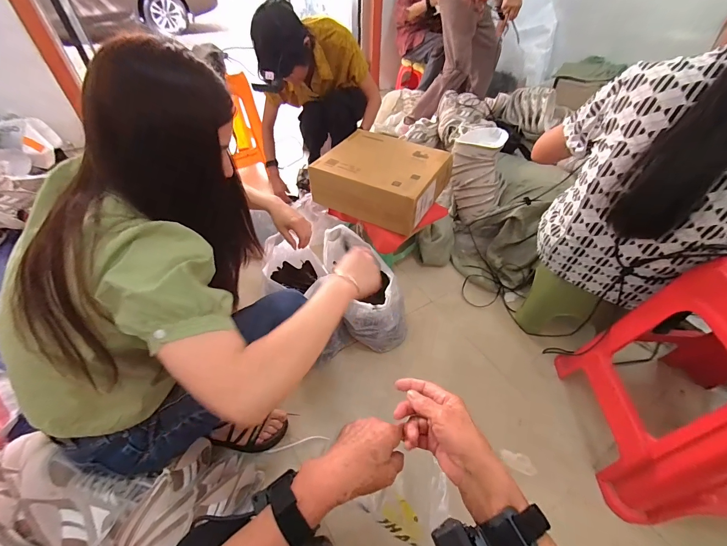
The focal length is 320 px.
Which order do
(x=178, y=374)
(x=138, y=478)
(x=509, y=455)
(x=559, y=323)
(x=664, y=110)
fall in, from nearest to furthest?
1. (x=178, y=374)
2. (x=664, y=110)
3. (x=138, y=478)
4. (x=509, y=455)
5. (x=559, y=323)

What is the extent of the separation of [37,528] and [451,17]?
224.8cm

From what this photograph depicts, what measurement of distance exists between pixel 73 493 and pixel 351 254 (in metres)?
0.662

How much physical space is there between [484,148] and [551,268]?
25.17 inches

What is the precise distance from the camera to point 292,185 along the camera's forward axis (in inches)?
61.87

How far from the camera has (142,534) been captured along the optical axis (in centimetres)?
54.0

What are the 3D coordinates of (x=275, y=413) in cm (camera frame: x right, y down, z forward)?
(-22.1, 35.0, 80.2)

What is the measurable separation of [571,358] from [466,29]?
1.634 meters

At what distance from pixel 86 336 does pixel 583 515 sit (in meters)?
0.993

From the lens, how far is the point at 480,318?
1.025 m

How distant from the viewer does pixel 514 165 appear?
1482mm

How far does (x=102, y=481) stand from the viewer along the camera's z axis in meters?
0.620

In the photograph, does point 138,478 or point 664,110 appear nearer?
point 664,110

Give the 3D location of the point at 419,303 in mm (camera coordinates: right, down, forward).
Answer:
(185, 101, 1062)

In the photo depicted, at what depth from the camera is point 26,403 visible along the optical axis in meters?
0.480

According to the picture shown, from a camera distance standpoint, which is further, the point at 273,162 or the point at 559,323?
the point at 273,162

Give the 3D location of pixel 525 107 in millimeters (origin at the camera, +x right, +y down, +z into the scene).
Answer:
(799, -816, 1582)

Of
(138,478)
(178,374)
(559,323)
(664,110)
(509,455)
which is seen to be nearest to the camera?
(178,374)

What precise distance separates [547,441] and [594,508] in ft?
0.497

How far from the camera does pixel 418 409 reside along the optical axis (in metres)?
0.380

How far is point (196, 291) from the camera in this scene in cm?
39.5

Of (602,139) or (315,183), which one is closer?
(602,139)

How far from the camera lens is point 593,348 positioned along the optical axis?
813mm
